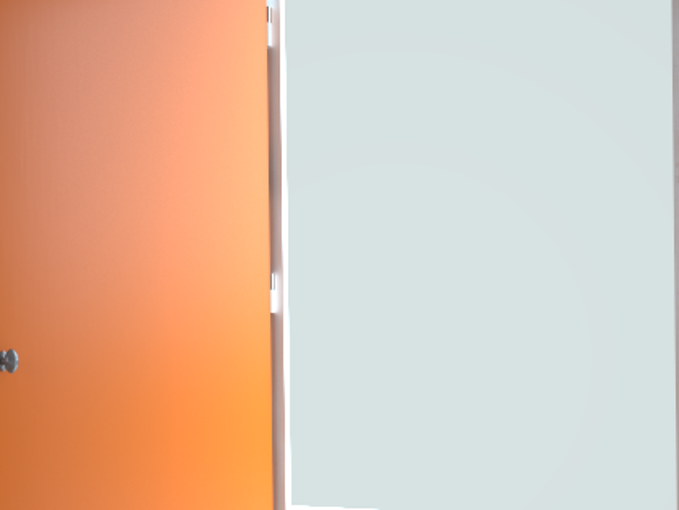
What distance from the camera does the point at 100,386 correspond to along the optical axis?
8.59ft

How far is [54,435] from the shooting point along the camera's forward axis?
98.6 inches

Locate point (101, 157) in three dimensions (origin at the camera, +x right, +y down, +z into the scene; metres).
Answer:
(-0.43, -0.18, 2.65)

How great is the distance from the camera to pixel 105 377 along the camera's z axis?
2630 mm

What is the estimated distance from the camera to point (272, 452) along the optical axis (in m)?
3.14

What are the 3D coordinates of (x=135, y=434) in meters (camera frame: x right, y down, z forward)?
(-0.38, 0.34, 2.70)

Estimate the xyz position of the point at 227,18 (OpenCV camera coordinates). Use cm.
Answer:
(-23, -49, 302)

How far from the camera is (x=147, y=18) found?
278 centimetres

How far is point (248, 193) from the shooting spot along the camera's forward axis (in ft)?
10.1

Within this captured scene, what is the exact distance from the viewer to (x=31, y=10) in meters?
2.50

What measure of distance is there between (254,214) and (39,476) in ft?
2.77

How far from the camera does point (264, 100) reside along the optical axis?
314 cm

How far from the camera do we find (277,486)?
3133mm
